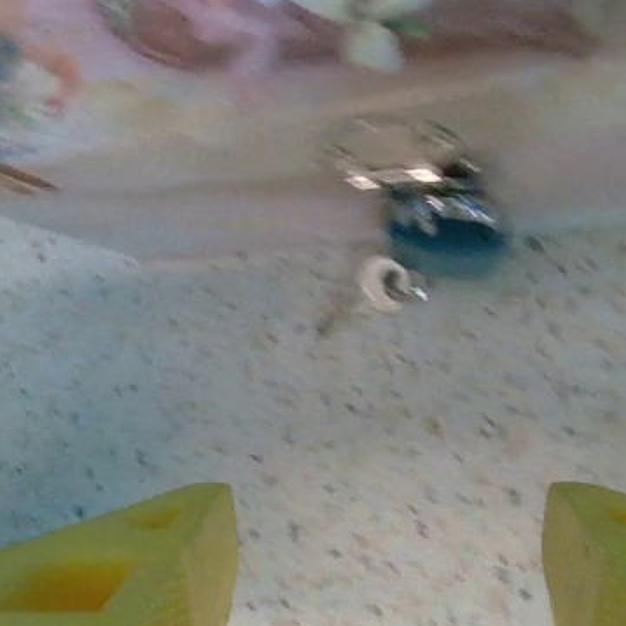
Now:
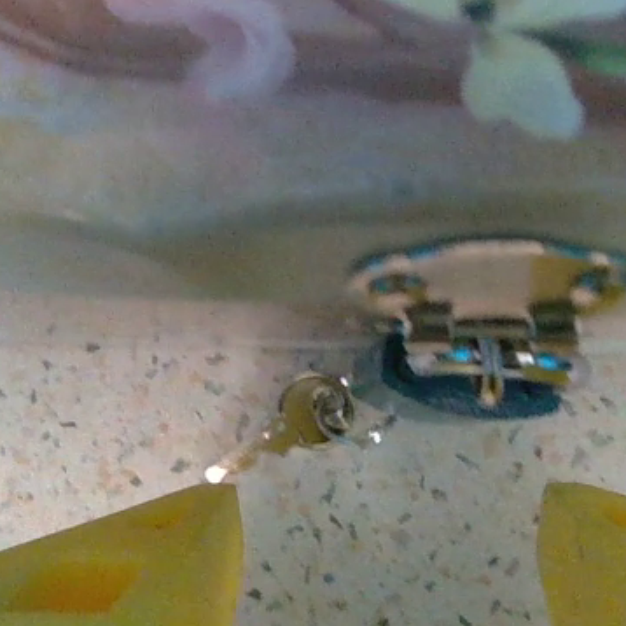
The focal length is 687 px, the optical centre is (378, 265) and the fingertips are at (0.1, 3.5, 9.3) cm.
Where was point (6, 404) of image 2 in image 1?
[193, 296]
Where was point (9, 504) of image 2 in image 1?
[199, 357]
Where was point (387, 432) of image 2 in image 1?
[430, 293]
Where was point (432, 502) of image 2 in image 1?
[468, 342]
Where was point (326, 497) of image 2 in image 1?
[396, 343]
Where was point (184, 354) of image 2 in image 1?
[299, 255]
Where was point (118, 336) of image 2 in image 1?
[256, 245]
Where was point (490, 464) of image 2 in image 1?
[506, 314]
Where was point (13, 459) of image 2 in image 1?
[200, 329]
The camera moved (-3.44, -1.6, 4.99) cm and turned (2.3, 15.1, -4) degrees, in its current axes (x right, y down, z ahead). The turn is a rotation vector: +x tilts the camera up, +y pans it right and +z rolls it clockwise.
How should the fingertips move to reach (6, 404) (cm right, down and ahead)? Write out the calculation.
Same point in image 1: (193, 296)
Lens distortion: small
Without the rotation = (193, 296) rotated by (-2.3, -15.1, 4) degrees = (-25, 308)
Parallax in y = 308 - 404 = -96 px
Pixels from centre = 308 - 265 = 43 px
Depth = (focal length · move down - pixels from centre · move ahead) / parallax = (687 · (-1.6) - 43 · 4.99) / (-96) = (-1099.2 - 214.57) / (-96) = -1313.77 / (-96) = 13.7 cm
Right of the camera = (x - centre x) · depth / focal length = (6 - 378) · 13.7 / 687 = -7.4 cm
Down from the camera = (y - centre y) · depth / focal length = (404 - 265) · 13.7 / 687 = 2.8 cm
Offset = (right, down, depth) - fingertips = (-7.4, 2.8, 13.7) - (0.1, 3.5, 9.3) = (-7.5, -0.7, 4.4) cm
Between the fingers? no
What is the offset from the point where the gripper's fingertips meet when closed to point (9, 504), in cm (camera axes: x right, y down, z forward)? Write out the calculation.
Same point in image 1: (199, 357)
Lens distortion: small
Without the rotation = (199, 357) rotated by (-2.3, -15.1, 4) degrees = (-24, 377)
Parallax in y = 377 - 504 = -127 px
Pixels from centre = 377 - 265 = 112 px
Depth = (focal length · move down - pixels from centre · move ahead) / parallax = (687 · (-1.6) - 112 · 4.99) / (-127) = (-1099.2 - 558.88) / (-127) = -1658.08 / (-127) = 13.1 cm
Right of the camera = (x - centre x) · depth / focal length = (9 - 378) · 13.1 / 687 = -7.0 cm
Down from the camera = (y - centre y) · depth / focal length = (504 - 265) · 13.1 / 687 = 4.6 cm
Offset = (right, down, depth) - fingertips = (-7.0, 4.6, 13.1) - (0.1, 3.5, 9.3) = (-7.1, 1.1, 3.8) cm
Between the fingers? no
